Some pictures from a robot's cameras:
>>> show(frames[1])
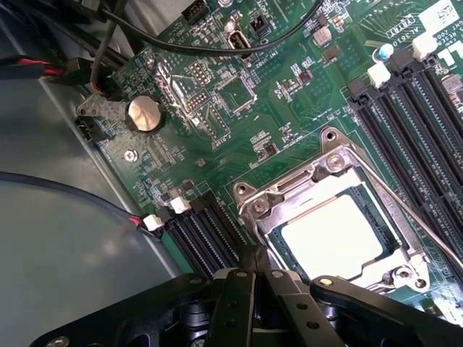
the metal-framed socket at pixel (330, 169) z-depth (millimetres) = 145
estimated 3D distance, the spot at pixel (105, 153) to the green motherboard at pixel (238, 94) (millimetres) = 91
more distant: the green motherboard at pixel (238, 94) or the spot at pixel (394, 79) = green motherboard at pixel (238, 94)
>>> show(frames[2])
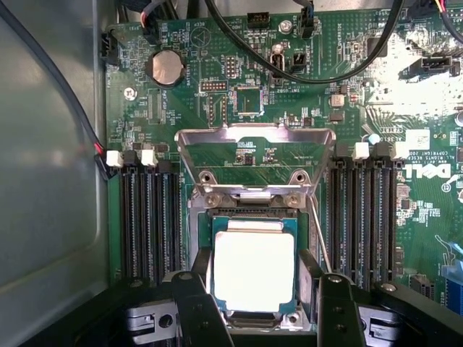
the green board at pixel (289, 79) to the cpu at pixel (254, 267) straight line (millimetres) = 100
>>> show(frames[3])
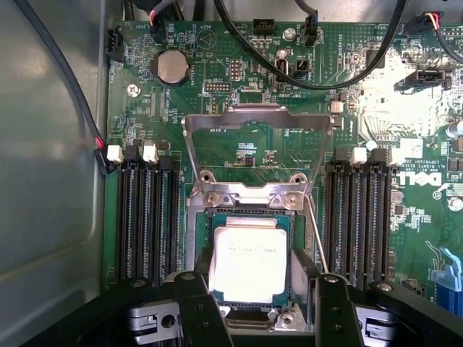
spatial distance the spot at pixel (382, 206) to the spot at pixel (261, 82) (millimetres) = 103
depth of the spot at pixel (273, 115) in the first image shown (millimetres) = 151
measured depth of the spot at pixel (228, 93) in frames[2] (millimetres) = 170
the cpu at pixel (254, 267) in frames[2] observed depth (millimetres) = 139
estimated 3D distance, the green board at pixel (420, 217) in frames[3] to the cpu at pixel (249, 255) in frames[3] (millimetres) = 104
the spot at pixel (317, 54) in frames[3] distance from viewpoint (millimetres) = 171
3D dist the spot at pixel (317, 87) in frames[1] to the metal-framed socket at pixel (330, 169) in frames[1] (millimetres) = 42
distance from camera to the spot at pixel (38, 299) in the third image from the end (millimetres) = 105
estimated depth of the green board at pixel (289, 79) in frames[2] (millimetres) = 152
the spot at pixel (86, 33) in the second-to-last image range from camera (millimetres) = 161
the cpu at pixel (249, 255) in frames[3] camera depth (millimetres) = 164
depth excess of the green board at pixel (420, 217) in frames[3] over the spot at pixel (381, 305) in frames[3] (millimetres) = 72
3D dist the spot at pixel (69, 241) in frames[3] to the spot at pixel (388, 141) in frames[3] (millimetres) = 188
